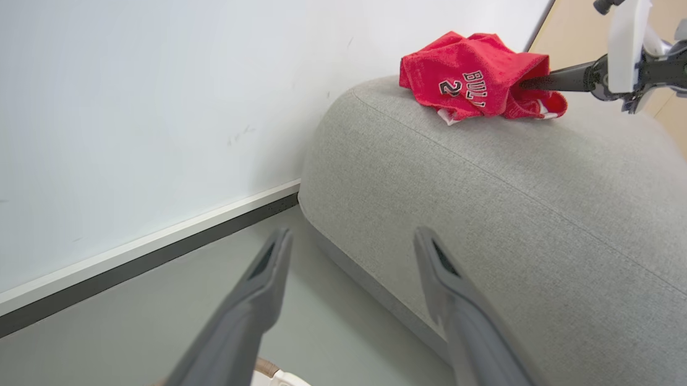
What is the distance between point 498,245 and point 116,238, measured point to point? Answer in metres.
Best guess: 0.502 metres.
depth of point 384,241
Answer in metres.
About 0.413 metres from the camera.
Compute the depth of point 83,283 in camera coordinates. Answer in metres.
It's 0.411 metres away.
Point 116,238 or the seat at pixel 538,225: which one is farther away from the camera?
That would be point 116,238.
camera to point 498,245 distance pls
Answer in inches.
Point 498,245 sits about 12.6 inches away.
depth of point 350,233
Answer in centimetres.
It's roughly 45.6 centimetres from the lens.
